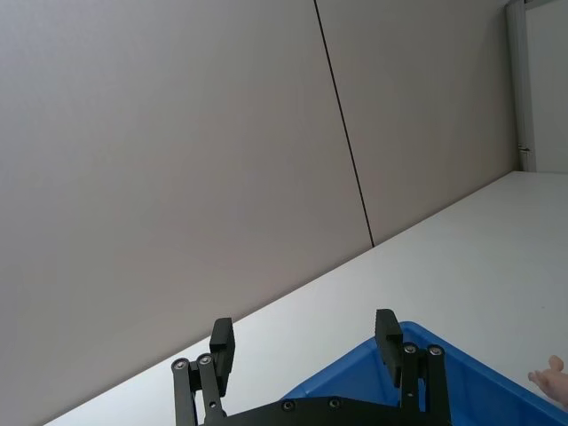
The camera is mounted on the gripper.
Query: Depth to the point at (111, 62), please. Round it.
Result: 17 in
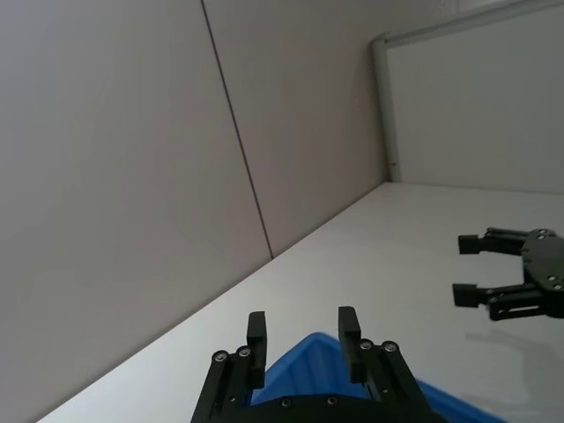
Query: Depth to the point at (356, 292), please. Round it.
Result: 21 in
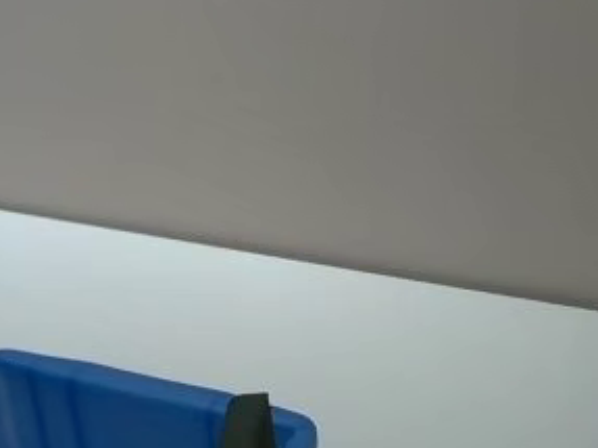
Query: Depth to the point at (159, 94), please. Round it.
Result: 26 in
